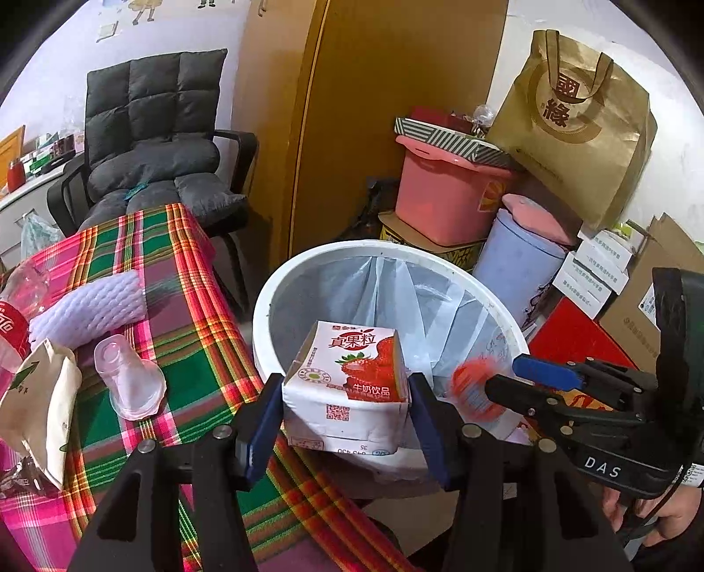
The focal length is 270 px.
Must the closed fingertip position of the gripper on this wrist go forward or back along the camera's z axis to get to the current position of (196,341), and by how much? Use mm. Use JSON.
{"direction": "forward", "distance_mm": 38}

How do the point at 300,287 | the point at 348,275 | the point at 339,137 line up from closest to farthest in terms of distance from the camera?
the point at 300,287 < the point at 348,275 < the point at 339,137

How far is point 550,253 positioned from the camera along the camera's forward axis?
0.419 meters

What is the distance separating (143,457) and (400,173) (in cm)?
69.8

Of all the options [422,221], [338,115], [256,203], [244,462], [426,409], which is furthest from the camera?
[256,203]

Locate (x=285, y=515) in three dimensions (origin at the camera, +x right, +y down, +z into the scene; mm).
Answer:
(-31, 102, 102)

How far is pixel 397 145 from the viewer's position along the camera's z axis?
546 mm

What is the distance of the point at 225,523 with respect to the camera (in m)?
0.040

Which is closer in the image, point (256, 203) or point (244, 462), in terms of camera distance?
point (244, 462)

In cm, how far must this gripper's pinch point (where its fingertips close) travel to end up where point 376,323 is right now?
20.9

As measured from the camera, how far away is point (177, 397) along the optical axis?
0.447 ft

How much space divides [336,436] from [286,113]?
0.554 meters

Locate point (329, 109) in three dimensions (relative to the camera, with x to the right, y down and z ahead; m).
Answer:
(-0.037, -0.380, 0.414)

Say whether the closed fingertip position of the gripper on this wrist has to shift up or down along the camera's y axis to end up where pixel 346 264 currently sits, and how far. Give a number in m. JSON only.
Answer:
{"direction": "up", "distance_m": 0.083}

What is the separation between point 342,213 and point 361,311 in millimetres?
371

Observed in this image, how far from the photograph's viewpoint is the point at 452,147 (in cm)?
40.8

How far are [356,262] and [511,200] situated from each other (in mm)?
434

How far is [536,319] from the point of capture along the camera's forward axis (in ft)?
1.806

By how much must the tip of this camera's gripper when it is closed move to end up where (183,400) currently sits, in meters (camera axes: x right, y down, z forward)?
(-0.101, 0.021, 0.006)

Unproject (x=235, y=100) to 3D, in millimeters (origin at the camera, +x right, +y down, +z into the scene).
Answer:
(-444, -811, 757)

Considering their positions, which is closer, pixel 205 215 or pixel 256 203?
pixel 205 215

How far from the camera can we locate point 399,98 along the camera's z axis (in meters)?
0.453

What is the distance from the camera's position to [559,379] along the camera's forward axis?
0.146m

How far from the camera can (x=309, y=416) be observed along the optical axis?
0.099 m

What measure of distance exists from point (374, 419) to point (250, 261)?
81.7 cm
